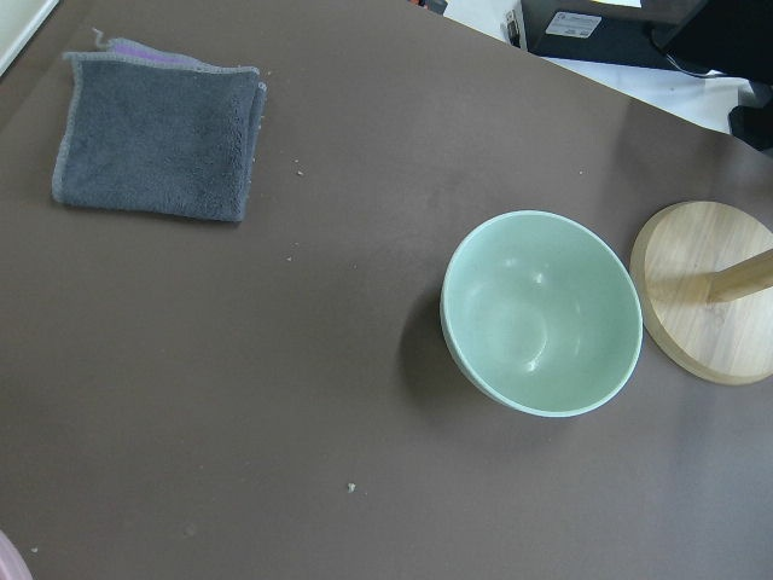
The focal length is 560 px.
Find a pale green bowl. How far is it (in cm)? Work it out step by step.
Position in the image: (540, 313)
Opposite edges: (444, 281), (639, 346)
Size in pixels = sqrt((639 - 444)^2 + (346 - 281)^2) = 206 px
Actual size: about 13.3 cm
Distance from the camera = focal length * actual size / size in pixels = 560 * 13.3 / 206 = 36.2 cm
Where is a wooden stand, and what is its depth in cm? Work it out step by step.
Position in the image: (702, 259)
Opposite edges: (701, 202), (701, 376)
Size in pixels = 376 - 202 = 174 px
Actual size: about 14.4 cm
Distance from the camera = focal length * actual size / size in pixels = 560 * 14.4 / 174 = 46.3 cm
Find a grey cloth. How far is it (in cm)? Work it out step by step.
Position in the image: (160, 139)
Opposite edges: (68, 119), (254, 139)
Size in pixels = sqrt((254 - 68)^2 + (139 - 119)^2) = 187 px
Actual size: about 12.4 cm
Distance from the camera = focal length * actual size / size in pixels = 560 * 12.4 / 187 = 37.1 cm
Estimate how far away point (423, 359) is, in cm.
38.6
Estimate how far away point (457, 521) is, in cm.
35.9
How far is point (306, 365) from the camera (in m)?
0.37
